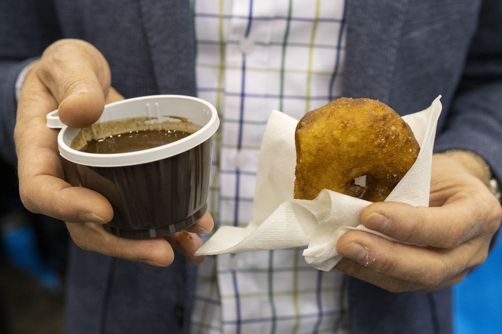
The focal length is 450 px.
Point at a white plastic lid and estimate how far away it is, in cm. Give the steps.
Location: (137, 110)
Endpoints: (58, 146), (217, 113)
Apparent size = √((217 − 58)² + (146 − 113)²) = 162 px
True size ≈ 9.5 cm
Depth = focal length × true size / apparent size = 450 × 9.5 / 162 = 26.4 cm
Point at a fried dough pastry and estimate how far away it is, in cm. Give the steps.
Location: (352, 150)
Endpoints: (296, 158), (415, 140)
Apparent size = √((415 − 296)² + (158 − 140)²) = 120 px
True size ≈ 6.8 cm
Depth = focal length × true size / apparent size = 450 × 6.8 / 120 = 25.5 cm
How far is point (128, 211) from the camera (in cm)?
24.0
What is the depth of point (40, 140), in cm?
26.9
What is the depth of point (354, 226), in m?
0.26
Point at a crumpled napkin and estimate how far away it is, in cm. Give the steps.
Location: (322, 210)
Endpoints: (195, 254), (430, 152)
Apparent size = √((430 − 195)² + (254 − 152)²) = 256 px
True size ≈ 15.2 cm
Depth = focal length × true size / apparent size = 450 × 15.2 / 256 = 26.7 cm
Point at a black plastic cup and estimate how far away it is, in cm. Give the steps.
Location: (149, 171)
Endpoints: (85, 186), (219, 123)
Apparent size = √((219 − 85)² + (186 − 123)²) = 148 px
True size ≈ 8.0 cm
Depth = focal length × true size / apparent size = 450 × 8.0 / 148 = 24.3 cm
